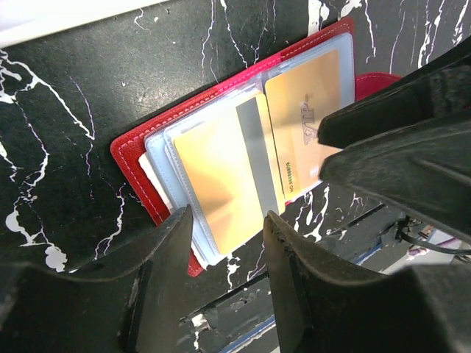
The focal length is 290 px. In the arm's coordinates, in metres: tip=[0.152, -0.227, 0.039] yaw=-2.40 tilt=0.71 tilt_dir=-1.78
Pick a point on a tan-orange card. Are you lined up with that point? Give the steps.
Tan-orange card: at (303, 95)
Spot straight below the gripper: (213, 204)
Offset right in the picture ≈ 0.062 m
Offset up in the picture ≈ 0.052 m
Picture right, in the arm's axes = (cos(yaw), sin(yaw)) = (cos(-2.40), sin(-2.40)) = (-0.737, -0.675)
Picture up, in the arm's axes = (-sin(yaw), cos(yaw)) = (0.675, -0.737)
Move = offset right * picture right + offset up * picture up = 0.062 * (-0.737, -0.675) + 0.052 * (0.675, -0.737) = (-0.011, -0.080) m
Goal = tip + move = (0.152, -0.227) + (-0.011, -0.080) = (0.141, -0.307) m
Distance to move = sqrt((-0.011)^2 + (-0.080)^2) = 0.081 m
Lined up (within 0.02 m)? 0.081 >= 0.02, so no
